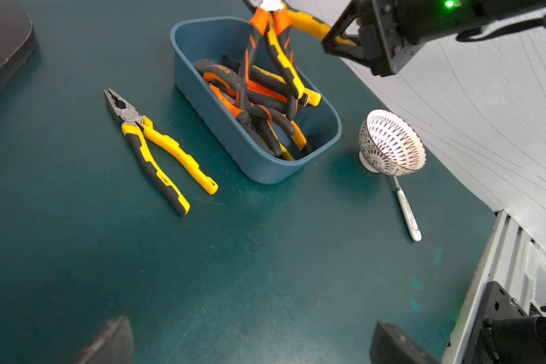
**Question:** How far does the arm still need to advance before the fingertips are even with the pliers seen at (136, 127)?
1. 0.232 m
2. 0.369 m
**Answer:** 1.

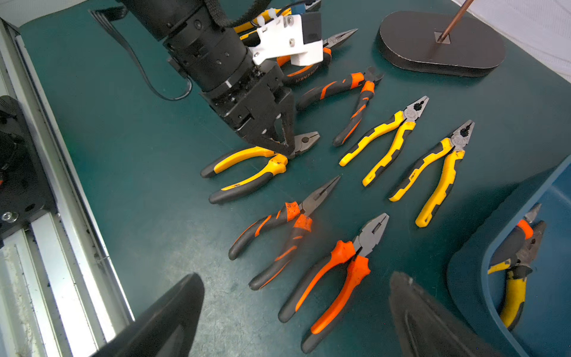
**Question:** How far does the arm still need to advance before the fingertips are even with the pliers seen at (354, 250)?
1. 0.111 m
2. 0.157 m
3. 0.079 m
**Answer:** 1.

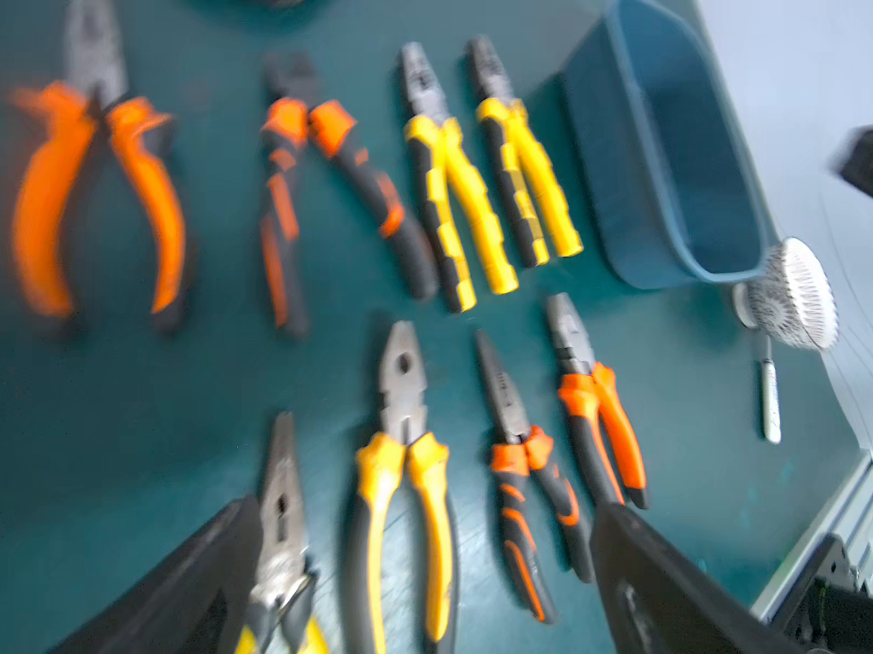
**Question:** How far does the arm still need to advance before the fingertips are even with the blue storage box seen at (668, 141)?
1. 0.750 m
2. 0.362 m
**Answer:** 2.

